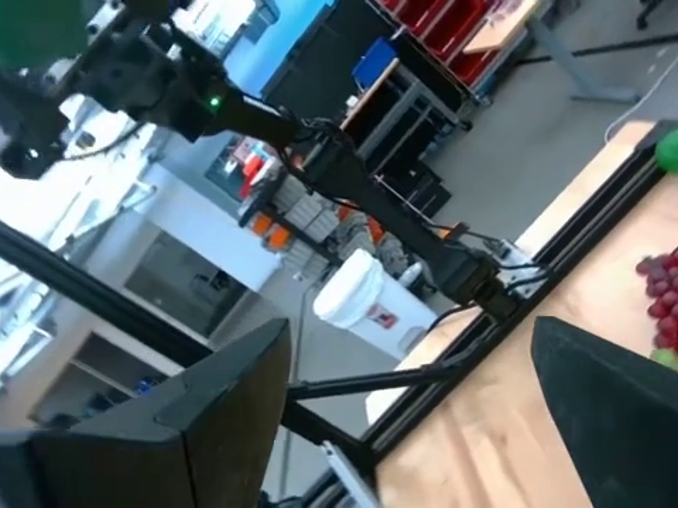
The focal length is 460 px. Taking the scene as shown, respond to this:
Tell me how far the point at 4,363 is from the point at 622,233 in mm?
5479

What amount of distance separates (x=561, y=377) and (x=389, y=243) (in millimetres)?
3135

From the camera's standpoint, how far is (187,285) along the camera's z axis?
545.7 cm

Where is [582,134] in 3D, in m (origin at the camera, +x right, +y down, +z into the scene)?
(1.399, -0.685, 2.523)

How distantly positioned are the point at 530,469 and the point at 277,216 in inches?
90.27

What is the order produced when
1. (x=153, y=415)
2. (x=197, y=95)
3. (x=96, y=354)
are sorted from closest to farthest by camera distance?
1. (x=153, y=415)
2. (x=197, y=95)
3. (x=96, y=354)

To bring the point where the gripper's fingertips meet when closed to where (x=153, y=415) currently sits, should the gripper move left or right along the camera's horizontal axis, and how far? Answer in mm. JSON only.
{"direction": "left", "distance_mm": 42}

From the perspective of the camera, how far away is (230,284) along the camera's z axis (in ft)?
18.241

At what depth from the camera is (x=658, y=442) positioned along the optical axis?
0.063 meters

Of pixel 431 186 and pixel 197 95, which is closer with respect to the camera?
pixel 197 95

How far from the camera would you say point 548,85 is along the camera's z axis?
334.3cm

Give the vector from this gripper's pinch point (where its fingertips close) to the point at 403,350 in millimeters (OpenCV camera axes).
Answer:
(355, 536, 2486)

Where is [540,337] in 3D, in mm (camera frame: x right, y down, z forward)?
(45, 19, 99)

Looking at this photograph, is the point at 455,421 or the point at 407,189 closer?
the point at 455,421

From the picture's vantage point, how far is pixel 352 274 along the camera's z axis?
2437mm

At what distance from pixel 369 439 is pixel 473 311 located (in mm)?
300

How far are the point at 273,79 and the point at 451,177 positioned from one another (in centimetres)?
196.2

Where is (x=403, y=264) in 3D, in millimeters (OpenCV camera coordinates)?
(432, 71, 3024)

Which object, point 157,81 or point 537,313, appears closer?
point 157,81

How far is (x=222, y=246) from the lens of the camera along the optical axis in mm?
5442

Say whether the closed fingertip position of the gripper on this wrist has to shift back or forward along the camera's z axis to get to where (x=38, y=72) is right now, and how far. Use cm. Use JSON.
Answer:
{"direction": "forward", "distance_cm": 17.0}

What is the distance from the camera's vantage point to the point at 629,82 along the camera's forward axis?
2449 millimetres

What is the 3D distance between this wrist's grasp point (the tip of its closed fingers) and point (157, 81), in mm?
302

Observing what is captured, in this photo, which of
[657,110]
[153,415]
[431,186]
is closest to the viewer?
[153,415]

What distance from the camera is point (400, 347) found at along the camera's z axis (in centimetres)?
258.8

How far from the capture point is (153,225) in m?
5.309

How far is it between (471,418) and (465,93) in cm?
413.7
